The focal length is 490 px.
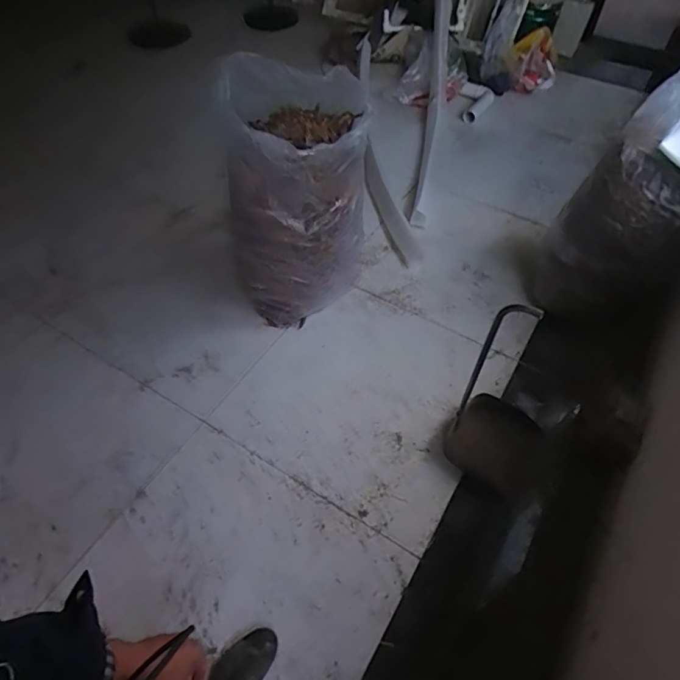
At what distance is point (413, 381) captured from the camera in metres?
1.67

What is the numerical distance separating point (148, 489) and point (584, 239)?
1591 millimetres

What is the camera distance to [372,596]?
1.26 m

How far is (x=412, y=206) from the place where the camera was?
2.17 meters

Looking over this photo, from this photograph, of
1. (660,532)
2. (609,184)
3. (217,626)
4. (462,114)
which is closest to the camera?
(660,532)

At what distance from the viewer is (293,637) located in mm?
1210

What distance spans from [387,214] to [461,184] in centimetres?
45.4

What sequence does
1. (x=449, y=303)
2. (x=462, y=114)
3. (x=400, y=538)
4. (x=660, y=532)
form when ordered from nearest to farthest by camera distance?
(x=660, y=532), (x=400, y=538), (x=449, y=303), (x=462, y=114)

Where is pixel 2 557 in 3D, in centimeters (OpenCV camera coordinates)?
(-91.5, 58.9, 132.5)

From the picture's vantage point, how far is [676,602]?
79.6 centimetres

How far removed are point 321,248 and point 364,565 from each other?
0.93m

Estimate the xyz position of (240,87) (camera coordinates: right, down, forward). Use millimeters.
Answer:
(-307, -779, 1506)

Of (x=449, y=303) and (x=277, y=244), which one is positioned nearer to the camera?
(x=277, y=244)

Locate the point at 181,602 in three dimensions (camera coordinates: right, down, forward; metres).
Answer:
(-0.407, 0.675, 1.258)

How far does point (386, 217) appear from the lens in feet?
6.95

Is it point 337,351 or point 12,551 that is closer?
point 12,551

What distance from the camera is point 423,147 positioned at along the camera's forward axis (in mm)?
2460

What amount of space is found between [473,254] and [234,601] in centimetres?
152.2

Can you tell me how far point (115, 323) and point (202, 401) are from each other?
0.56 meters

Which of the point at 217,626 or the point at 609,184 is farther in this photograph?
the point at 609,184

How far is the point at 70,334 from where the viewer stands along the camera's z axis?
1862mm

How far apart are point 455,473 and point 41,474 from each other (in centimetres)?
122.6

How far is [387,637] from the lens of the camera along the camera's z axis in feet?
3.98
